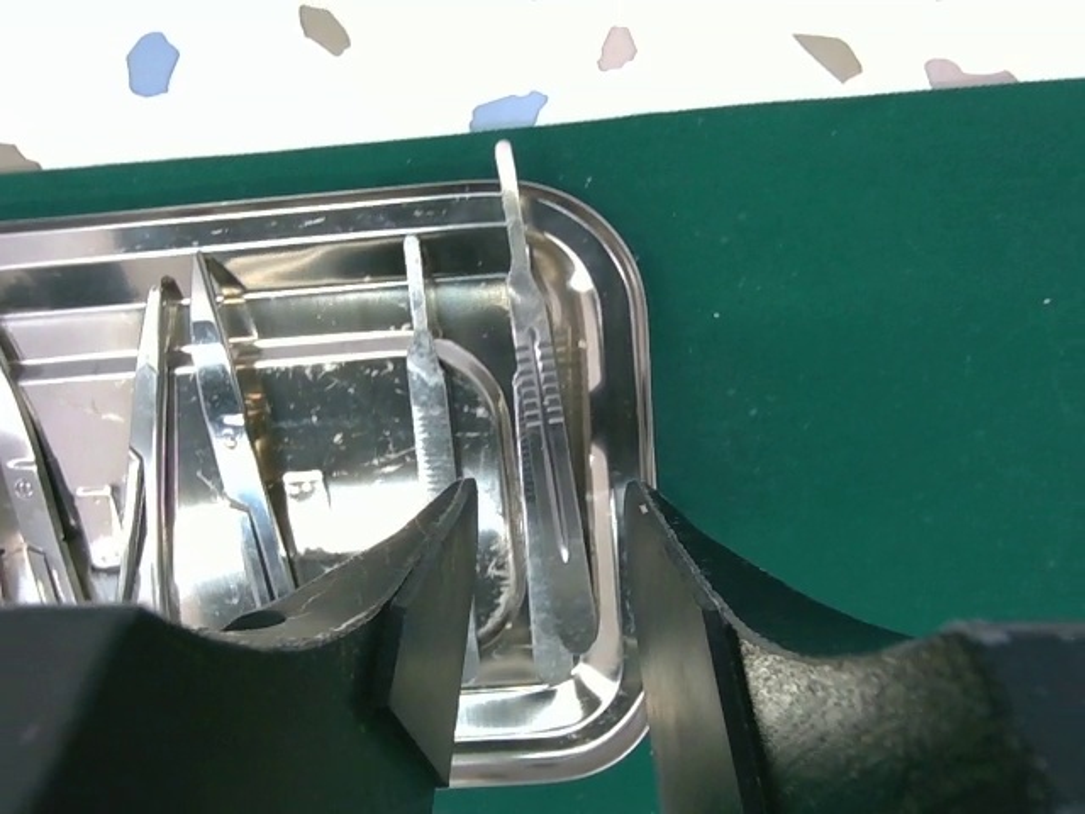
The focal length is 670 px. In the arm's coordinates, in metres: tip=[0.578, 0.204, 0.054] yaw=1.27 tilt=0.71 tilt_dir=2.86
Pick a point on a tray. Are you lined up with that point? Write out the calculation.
Tray: pixel (643, 384)
Where the gripper would land if it went straight down: (553, 467)
Offset right in the picture ≈ 0.023 m
Offset up in the picture ≈ 0.023 m
Picture right, in the arm's axes = (cos(yaw), sin(yaw)) = (cos(1.27), sin(1.27)) = (0.296, 0.955)
Picture up, in the arm's axes = (-sin(yaw), cos(yaw)) = (-0.955, 0.296)
Move = offset right × picture right + offset up × picture up = 0.023 × (0.296, 0.955) + 0.023 × (-0.955, 0.296) = (-0.015, 0.029) m
Target = tip + move = (0.578, 0.204) + (-0.015, 0.029) = (0.563, 0.233) m
Length of the move = √((-0.015)² + 0.029²) = 0.033 m
Lined up (within 0.02 m)? 0.033 ≥ 0.02, so no
